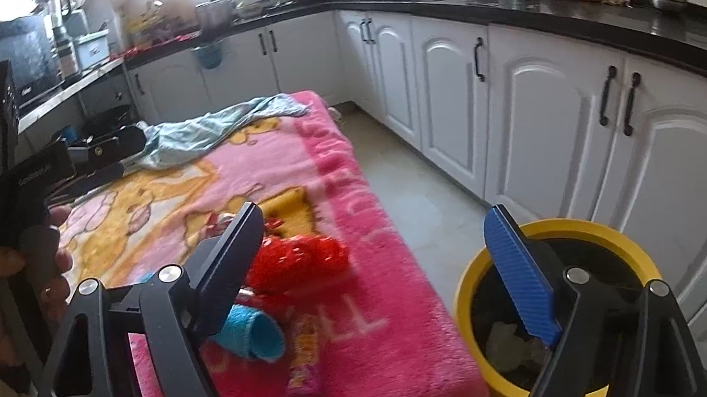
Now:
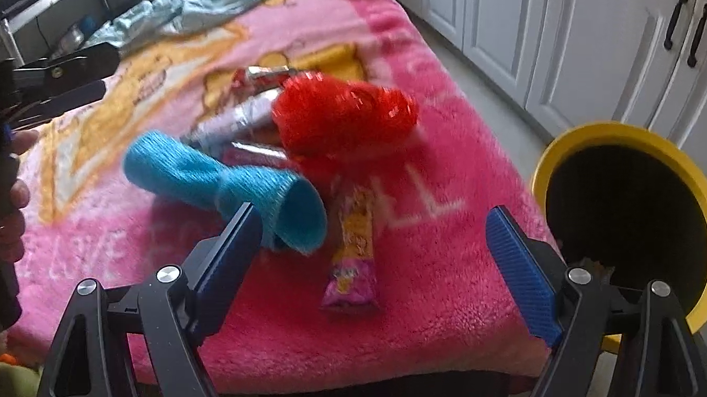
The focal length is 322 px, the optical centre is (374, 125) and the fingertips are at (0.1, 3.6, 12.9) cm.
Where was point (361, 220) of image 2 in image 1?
[309, 337]
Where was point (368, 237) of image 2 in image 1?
[315, 349]
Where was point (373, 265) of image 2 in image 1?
[319, 368]
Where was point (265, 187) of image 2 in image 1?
[238, 319]
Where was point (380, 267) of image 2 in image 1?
[324, 369]
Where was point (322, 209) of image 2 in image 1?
[280, 332]
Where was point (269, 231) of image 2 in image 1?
[244, 348]
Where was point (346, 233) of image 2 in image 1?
[299, 347]
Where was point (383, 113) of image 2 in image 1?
[320, 259]
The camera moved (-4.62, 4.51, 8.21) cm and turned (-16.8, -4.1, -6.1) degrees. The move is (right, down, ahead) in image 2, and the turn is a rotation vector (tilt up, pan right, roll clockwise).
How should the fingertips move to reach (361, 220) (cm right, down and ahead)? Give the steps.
In image 1: (309, 337)
Lens distortion: too large to triangulate
Depth ≈ 20.0 cm
Right of the camera ≈ -0.9 cm
Down from the camera ≈ 6.1 cm
From the fingertips = (right, down, depth) − fingertips = (-0.9, 6.1, 20.0) − (0.1, 3.6, 12.9) = (-1.0, 2.5, 7.1) cm
If I closed now, would that point be between the fingertips? no
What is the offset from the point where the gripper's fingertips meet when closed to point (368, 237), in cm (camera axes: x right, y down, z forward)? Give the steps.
In image 1: (315, 349)
Lens distortion: too large to triangulate
Depth ≈ 19.1 cm
Right of the camera ≈ -0.3 cm
Down from the camera ≈ 7.0 cm
From the fingertips = (right, down, depth) − fingertips = (-0.3, 7.0, 19.1) − (0.1, 3.6, 12.9) = (-0.4, 3.4, 6.2) cm
If I closed now, would that point be between the fingertips? no
